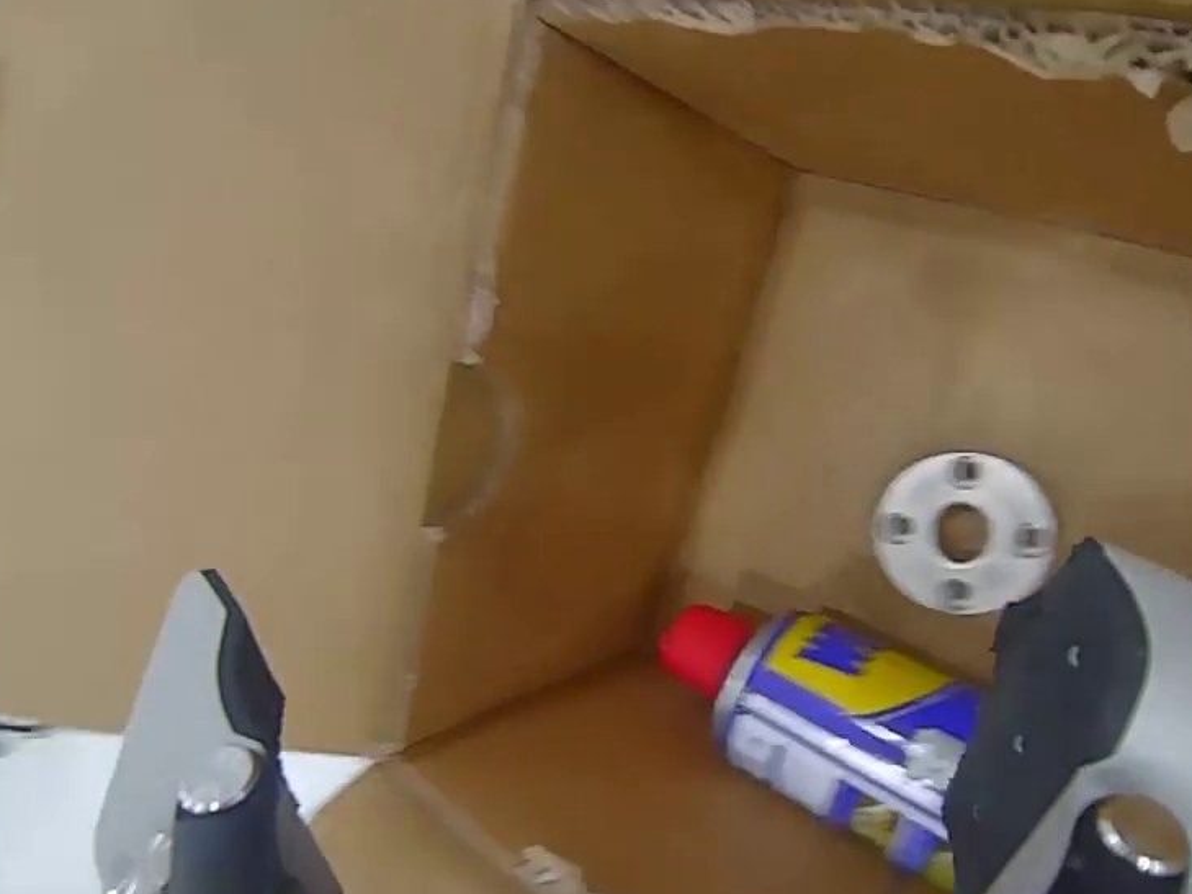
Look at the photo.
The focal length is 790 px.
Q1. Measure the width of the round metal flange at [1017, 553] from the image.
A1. About 6.1 centimeters, judging by the image.

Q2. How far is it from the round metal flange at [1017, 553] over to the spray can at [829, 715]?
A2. That's roughly 8.3 centimeters.

